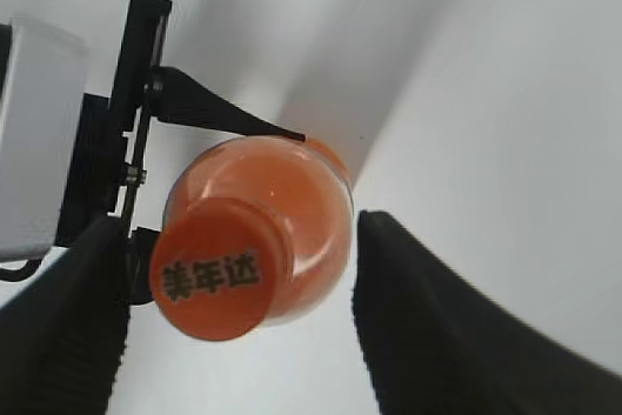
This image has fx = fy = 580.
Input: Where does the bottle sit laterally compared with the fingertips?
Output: 0.2 cm right
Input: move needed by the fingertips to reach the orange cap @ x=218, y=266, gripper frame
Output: 0.5 cm left, 0.2 cm down and 0.1 cm forward
